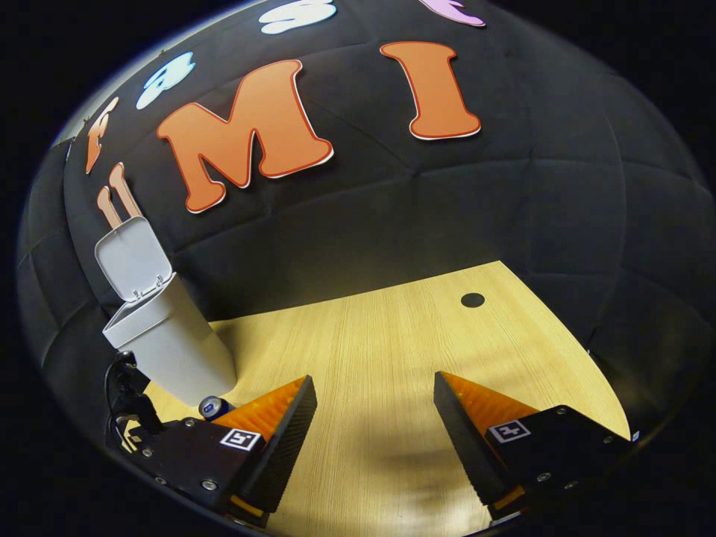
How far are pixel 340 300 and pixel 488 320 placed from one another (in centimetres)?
36.8

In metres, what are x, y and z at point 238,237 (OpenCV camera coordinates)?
(-0.276, -0.082, 0.499)

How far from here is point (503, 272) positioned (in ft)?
1.706

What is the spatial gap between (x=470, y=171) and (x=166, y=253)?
2.580 ft

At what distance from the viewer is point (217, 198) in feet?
1.422

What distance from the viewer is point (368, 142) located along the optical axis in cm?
39.3

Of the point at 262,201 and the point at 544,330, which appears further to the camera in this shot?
the point at 262,201

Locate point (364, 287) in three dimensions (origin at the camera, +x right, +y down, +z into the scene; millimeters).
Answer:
(16, 55, 605)

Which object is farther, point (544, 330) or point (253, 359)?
point (253, 359)

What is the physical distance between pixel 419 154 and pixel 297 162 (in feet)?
0.770

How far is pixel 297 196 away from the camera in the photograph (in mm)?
454

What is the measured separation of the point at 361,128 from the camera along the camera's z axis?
375mm

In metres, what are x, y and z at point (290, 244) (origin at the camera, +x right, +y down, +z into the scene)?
(-0.151, -0.062, 0.519)

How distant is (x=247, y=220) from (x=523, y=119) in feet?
2.175

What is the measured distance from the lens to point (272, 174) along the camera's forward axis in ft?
1.371

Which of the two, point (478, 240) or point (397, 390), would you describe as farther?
point (478, 240)

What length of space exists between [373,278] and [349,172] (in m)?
0.292

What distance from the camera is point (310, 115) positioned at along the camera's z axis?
35.4 cm

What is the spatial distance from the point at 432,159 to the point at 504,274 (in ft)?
1.152

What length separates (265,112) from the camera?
334 millimetres

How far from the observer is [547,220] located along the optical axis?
17.66 inches
